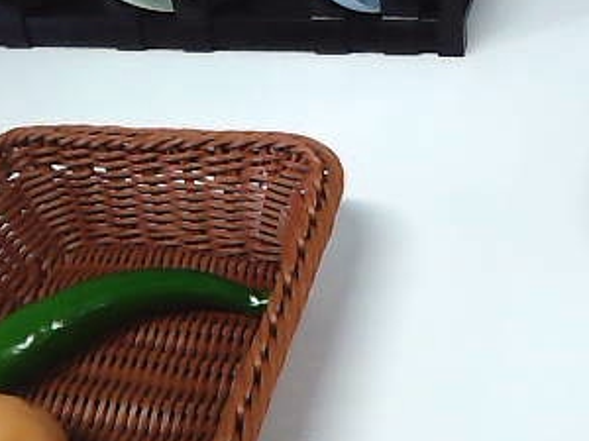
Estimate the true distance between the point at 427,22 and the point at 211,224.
That's roughly 21.4cm.
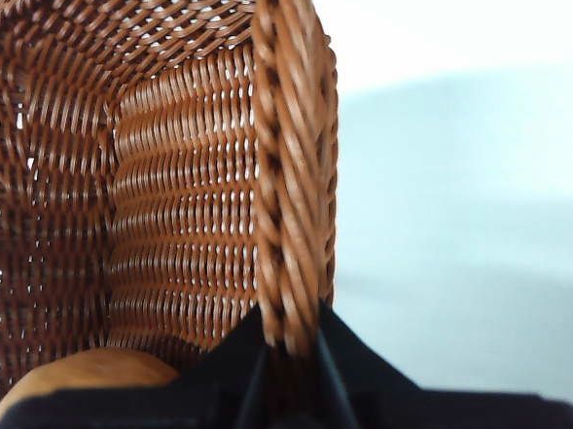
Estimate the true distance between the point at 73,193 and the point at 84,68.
That's roughly 6.5cm.
